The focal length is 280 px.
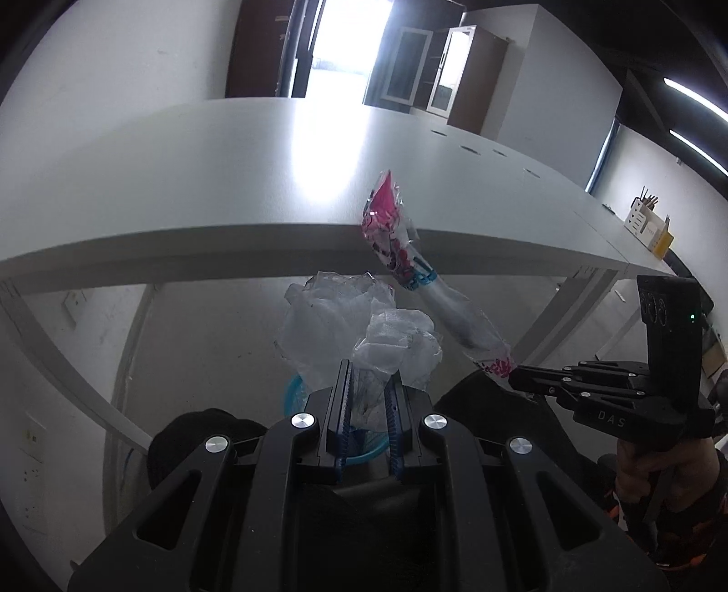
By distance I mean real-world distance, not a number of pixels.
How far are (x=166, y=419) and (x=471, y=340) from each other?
2.963ft

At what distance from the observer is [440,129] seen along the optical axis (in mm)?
888

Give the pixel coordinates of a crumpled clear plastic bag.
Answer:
[355, 323]

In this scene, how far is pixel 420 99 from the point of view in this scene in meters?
2.457

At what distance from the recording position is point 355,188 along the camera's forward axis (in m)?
0.254

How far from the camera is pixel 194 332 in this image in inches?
35.42

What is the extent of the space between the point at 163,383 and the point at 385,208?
0.955 meters

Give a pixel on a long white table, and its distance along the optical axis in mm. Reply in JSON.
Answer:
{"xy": [318, 181], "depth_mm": 249}

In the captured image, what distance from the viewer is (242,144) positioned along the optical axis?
0.321m

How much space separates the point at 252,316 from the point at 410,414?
104.3 cm

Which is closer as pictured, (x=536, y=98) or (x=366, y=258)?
(x=366, y=258)

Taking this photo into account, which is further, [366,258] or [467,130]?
[467,130]

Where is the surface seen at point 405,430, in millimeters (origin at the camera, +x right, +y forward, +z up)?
(12, 81, -40)

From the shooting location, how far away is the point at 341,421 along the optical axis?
86 millimetres

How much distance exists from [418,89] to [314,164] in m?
3.128

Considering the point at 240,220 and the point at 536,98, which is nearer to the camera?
the point at 240,220

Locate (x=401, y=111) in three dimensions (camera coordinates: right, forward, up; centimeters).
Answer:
(39.5, 275.0, 226.0)

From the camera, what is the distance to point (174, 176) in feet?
0.727

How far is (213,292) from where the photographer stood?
41.64 inches
